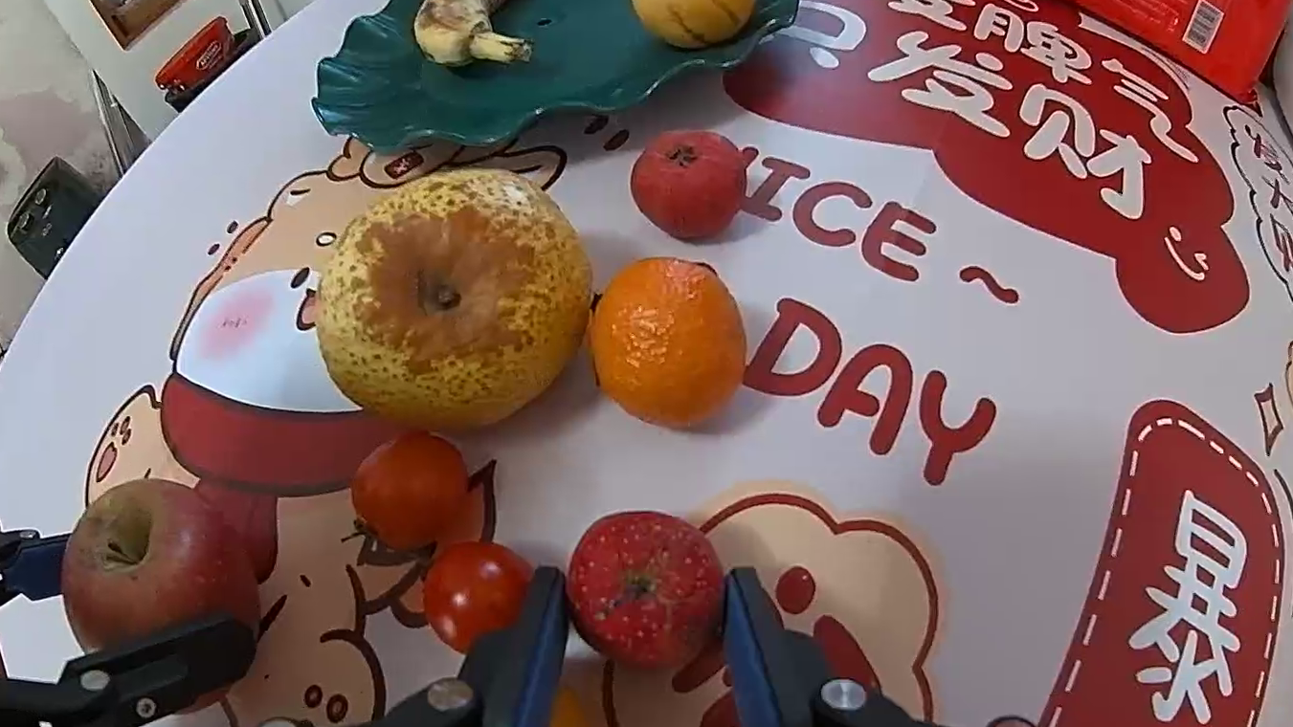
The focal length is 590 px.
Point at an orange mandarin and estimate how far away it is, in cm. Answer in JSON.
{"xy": [669, 339], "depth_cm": 12.7}
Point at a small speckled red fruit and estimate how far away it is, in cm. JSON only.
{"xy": [646, 587], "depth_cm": 10.6}
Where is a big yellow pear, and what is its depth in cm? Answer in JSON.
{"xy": [449, 300], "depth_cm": 12.2}
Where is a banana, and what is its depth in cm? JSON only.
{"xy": [475, 8], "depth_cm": 21.1}
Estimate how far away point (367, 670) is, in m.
0.137
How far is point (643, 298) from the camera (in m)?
0.130
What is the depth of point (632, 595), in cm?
10.6
